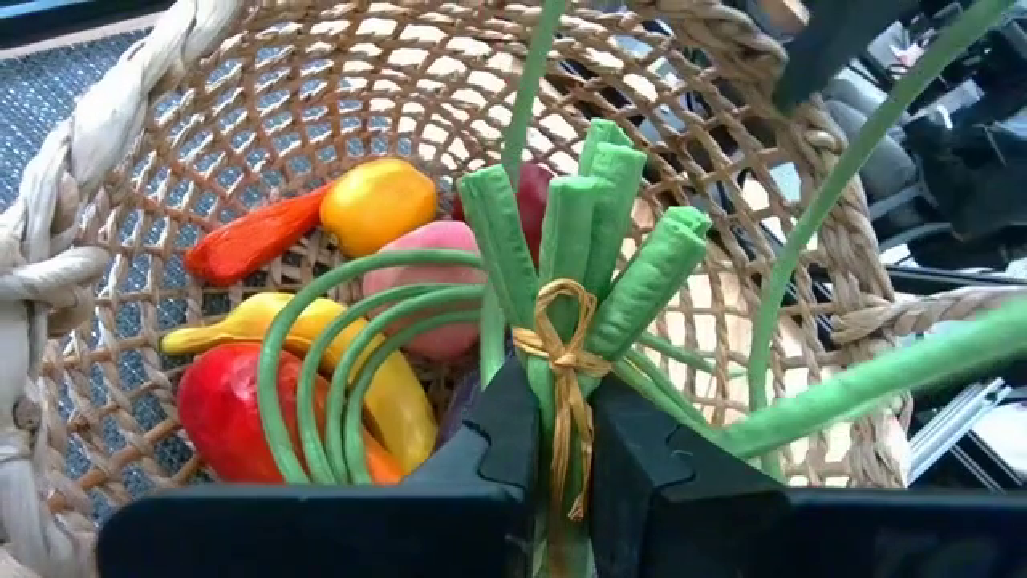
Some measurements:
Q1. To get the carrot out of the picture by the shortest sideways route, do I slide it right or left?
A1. left

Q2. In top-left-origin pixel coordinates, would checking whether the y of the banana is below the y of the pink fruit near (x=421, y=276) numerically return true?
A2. no

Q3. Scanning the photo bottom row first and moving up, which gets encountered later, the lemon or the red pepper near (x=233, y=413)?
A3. the lemon

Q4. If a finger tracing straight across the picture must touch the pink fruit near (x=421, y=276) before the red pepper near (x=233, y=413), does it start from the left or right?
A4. right

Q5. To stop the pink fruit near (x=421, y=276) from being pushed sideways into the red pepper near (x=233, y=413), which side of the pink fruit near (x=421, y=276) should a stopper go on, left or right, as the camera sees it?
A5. left

